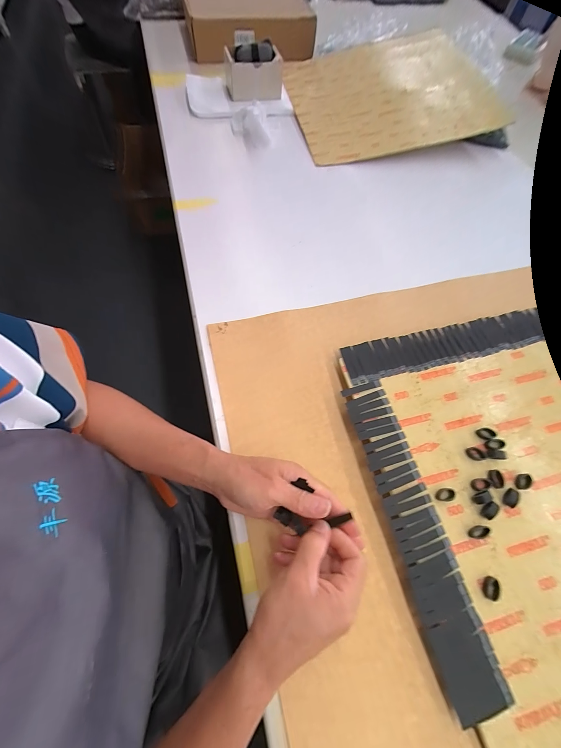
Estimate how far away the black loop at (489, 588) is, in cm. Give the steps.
Edges: (491, 575), (491, 601)
Actual size ≈ 2.7 cm
Size in pixels = 601 − 575 = 26 px
Focal length ≈ 290 px
Depth = focal length × actual size / size in pixels = 290 × 2.7 / 26 = 30.1 cm
